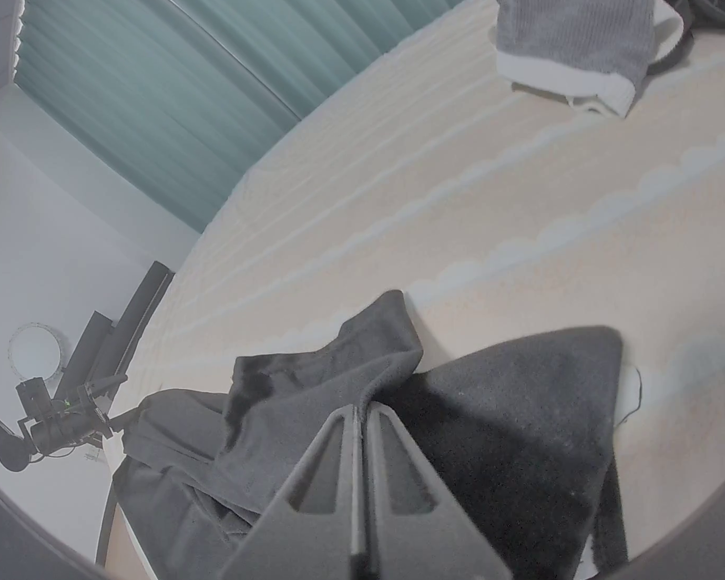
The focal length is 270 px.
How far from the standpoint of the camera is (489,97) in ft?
0.682

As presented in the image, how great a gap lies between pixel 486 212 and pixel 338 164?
0.276m

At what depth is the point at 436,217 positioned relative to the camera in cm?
17.8

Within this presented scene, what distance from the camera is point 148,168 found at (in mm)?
1655

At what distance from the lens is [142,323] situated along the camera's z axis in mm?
1733

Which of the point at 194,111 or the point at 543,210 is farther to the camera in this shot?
the point at 194,111

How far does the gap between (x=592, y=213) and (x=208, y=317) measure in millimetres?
471

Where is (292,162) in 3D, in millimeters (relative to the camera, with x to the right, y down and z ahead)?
(-170, -309, 606)

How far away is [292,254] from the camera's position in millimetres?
303

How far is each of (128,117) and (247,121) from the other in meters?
0.959

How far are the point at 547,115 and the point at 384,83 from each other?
45.9 cm

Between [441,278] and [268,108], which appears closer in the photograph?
[441,278]

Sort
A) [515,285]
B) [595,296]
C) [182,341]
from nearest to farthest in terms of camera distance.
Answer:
[595,296]
[515,285]
[182,341]

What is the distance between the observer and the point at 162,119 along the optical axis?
132.7 centimetres

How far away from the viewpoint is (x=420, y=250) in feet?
0.567

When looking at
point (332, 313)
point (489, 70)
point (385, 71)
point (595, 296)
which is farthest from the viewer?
point (385, 71)

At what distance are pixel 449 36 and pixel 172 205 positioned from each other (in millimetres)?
2459

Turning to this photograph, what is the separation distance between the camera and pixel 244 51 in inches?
40.83

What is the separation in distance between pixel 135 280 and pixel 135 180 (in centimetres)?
85.1

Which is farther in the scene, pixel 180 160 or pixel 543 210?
pixel 180 160

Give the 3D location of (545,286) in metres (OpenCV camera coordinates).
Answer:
(0.082, 0.000, 0.109)

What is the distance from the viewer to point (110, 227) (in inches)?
65.19

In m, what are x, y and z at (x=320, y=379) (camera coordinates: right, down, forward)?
(-0.026, 0.056, 0.164)
